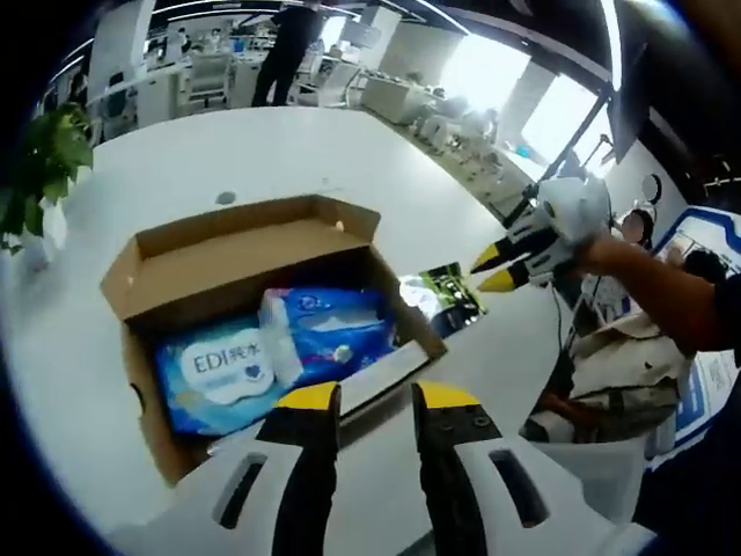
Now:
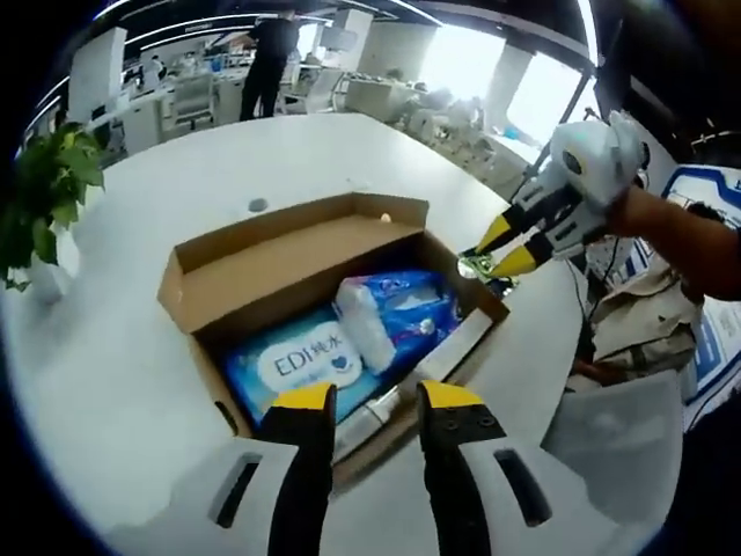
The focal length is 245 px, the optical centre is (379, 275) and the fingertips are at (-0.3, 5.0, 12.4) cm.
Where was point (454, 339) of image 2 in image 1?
[375, 371]
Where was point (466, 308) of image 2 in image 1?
[403, 337]
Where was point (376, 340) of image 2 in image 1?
[285, 357]
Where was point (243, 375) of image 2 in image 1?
[168, 367]
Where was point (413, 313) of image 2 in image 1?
[330, 336]
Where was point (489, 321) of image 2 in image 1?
[423, 357]
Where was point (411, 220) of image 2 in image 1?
[360, 232]
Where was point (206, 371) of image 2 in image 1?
[132, 358]
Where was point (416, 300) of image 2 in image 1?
[338, 322]
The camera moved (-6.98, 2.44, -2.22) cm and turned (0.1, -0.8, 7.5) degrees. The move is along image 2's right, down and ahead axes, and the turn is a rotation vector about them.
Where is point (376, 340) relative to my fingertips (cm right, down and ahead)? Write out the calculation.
Match in image 1: (285, 357)
Lens distortion: too large to triangulate
Estimated depth ≈ 22.4 cm
Right of the camera ≈ -0.3 cm
Down from the camera ≈ 6.1 cm
From the fingertips = (right, down, depth) - fingertips = (-0.3, 6.1, 22.4) - (-0.3, 5.0, 12.4) = (0.0, 1.1, 10.0) cm
Would the fingertips close on that exact spot? no
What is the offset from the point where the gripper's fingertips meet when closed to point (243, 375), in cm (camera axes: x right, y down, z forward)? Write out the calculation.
Match in image 1: (168, 367)
Lens distortion: too large to triangulate
Estimated depth ≈ 18.7 cm
Right of the camera ≈ -12.6 cm
Down from the camera ≈ 9.3 cm
From the fingertips = (right, down, depth) - fingertips = (-12.6, 9.3, 18.7) - (-0.3, 5.0, 12.4) = (-12.3, 4.3, 6.3) cm
Would the fingertips close on that exact spot? no
